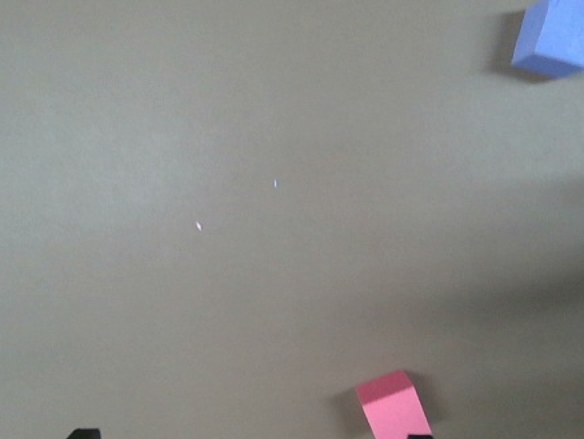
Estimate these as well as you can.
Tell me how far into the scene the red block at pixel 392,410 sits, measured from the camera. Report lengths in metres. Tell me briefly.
Estimated at 0.549 metres.
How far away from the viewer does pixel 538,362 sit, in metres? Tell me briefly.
0.609 metres.
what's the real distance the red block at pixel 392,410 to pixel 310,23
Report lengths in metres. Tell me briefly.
My estimate is 0.432 metres.
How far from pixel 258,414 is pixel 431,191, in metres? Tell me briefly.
Somewhere around 0.334 metres.
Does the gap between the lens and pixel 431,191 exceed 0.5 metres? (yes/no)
Yes
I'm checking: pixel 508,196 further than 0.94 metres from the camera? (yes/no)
No
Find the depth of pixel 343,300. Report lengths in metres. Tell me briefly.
Approximately 0.602 metres.
